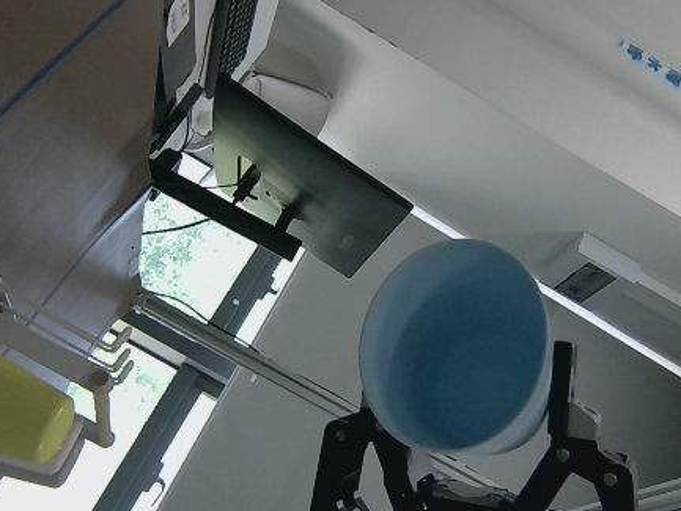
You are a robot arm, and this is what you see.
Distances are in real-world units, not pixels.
Give me the direct distance from the spot at (172, 486) to the spot at (241, 474). A rough figure will do. Don't use digits.
Twenty-two centimetres.
How far from the spot at (600, 255) is the spot at (617, 483)? A rough figure will do. Don't use digits.
Two hundred thirty-seven centimetres.
Estimate how far from the lens the spot at (241, 474) is. A rough figure will do. Don't use digits.
Two hundred thirty-nine centimetres.
As seen in the photo, which lies farther from the camera: the spot at (617, 483) or the spot at (172, 486)?
The spot at (172, 486).
What distance is the spot at (486, 73) from the camera at? A rough figure will do. Don't use digits.
Two hundred thirty-five centimetres.
